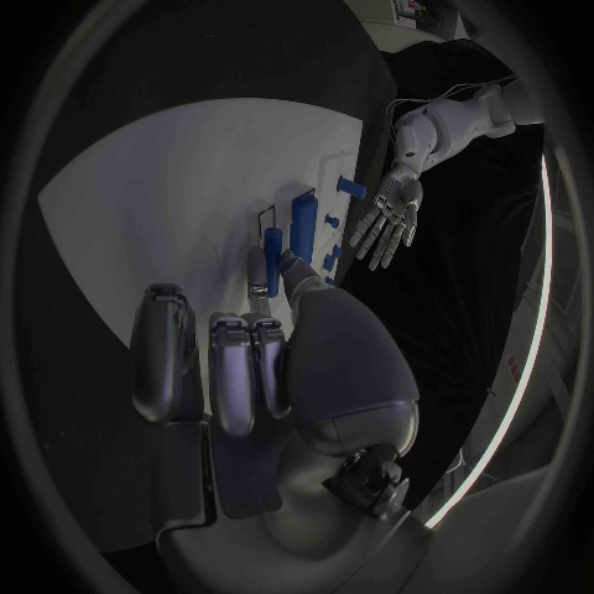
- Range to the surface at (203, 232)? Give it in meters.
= 0.100
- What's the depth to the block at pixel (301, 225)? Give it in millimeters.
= 152
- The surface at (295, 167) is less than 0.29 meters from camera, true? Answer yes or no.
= yes
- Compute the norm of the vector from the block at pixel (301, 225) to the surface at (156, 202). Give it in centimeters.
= 11.9
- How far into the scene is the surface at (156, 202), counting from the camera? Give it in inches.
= 2.6
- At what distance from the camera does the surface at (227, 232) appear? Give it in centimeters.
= 11.7
